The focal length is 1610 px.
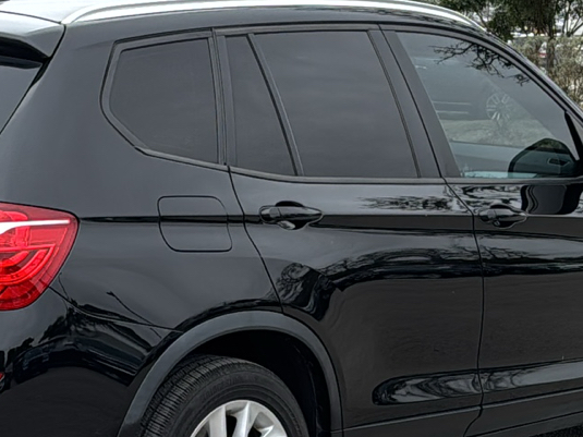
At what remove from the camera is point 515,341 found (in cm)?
538

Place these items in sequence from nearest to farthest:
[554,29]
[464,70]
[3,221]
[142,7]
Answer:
[3,221]
[142,7]
[464,70]
[554,29]

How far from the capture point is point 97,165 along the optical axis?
416cm

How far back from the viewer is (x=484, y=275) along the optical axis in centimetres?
521

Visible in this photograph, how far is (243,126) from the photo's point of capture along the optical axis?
15.2 feet

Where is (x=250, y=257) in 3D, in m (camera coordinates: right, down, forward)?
(-0.11, 0.11, 4.45)

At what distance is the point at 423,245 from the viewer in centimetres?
500

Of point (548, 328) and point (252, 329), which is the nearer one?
point (252, 329)

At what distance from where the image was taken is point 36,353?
3.97 meters

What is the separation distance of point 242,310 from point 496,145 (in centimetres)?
153

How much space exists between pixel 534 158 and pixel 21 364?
2.31m

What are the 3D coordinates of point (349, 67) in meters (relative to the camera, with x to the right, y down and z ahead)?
(0.18, -0.47, 5.09)

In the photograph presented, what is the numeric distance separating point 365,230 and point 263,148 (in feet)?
1.36

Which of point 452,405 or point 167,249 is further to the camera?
point 452,405

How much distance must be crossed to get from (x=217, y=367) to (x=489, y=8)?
2237 cm

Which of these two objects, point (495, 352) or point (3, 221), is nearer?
point (3, 221)

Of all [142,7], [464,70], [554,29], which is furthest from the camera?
[554,29]

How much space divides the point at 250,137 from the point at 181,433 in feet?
3.00

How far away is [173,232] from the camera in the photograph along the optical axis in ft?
14.0

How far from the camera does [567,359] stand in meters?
5.60

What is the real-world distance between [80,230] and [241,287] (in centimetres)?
54

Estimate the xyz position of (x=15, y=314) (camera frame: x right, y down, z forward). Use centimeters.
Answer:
(-68, 24, 395)

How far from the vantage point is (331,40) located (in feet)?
16.7
